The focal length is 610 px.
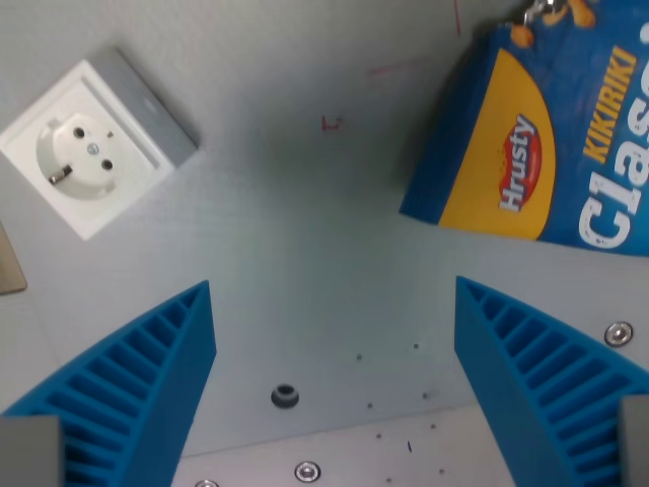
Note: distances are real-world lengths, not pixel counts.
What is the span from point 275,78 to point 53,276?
0.173 metres

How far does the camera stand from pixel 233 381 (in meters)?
0.385

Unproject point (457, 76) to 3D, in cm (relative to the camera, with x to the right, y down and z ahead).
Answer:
(6.7, -8.9, 31.7)

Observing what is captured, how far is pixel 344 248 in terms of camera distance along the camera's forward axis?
0.352 m

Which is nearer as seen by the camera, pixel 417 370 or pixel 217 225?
pixel 217 225

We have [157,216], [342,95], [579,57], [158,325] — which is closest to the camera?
[158,325]

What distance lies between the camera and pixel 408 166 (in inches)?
13.16

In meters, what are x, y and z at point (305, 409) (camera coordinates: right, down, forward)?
(-0.014, 0.102, 0.393)

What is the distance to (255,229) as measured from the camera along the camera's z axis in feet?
1.140

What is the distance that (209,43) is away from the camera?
0.310 meters

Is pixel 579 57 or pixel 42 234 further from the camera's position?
pixel 42 234

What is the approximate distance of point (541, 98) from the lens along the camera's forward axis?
292mm

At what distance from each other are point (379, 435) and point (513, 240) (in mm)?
153

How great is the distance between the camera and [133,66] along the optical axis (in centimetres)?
31.5

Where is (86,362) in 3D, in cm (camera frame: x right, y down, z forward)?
(-4.2, 2.0, 10.8)

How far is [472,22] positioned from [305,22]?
8.3 centimetres

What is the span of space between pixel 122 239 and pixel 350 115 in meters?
0.147

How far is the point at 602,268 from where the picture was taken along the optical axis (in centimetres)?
35.8

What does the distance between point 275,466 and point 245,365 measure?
0.079 m

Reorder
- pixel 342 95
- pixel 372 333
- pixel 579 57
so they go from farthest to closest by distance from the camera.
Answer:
1. pixel 372 333
2. pixel 342 95
3. pixel 579 57

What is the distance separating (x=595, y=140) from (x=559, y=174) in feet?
0.074

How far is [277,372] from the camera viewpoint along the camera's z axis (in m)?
0.383

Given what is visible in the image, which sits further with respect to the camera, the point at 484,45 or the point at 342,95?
the point at 342,95
